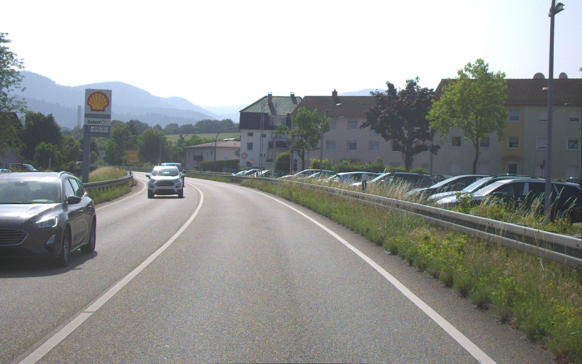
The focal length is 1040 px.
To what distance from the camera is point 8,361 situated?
8.35 metres

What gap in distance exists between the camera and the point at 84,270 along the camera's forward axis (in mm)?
15839

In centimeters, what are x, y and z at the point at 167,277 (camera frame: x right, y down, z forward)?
(-173, 140, 1479)

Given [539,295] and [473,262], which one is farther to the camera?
[473,262]

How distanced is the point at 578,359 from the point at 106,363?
372 centimetres

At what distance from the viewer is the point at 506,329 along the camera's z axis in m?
10.0

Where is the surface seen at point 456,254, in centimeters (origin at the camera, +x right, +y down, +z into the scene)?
(239, 108, 1486)

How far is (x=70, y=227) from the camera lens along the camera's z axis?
53.8 ft

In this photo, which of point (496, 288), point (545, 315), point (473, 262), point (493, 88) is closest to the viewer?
point (545, 315)

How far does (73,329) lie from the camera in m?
9.89

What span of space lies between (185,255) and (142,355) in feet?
32.6

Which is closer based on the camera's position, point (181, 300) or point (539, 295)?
point (539, 295)

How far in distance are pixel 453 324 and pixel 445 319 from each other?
338 mm

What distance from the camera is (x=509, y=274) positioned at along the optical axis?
1139 cm

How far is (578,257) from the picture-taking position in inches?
416

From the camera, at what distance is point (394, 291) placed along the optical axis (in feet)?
43.3

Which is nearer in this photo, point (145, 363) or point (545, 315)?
point (145, 363)

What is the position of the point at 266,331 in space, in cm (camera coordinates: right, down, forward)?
(-21, 145, 992)

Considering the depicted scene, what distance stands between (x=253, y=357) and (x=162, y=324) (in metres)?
2.06

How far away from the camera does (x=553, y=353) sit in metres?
8.58

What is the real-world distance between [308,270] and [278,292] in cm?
285

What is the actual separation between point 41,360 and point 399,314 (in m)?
4.20

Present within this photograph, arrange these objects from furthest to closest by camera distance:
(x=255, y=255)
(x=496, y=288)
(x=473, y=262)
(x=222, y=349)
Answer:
(x=255, y=255) → (x=473, y=262) → (x=496, y=288) → (x=222, y=349)
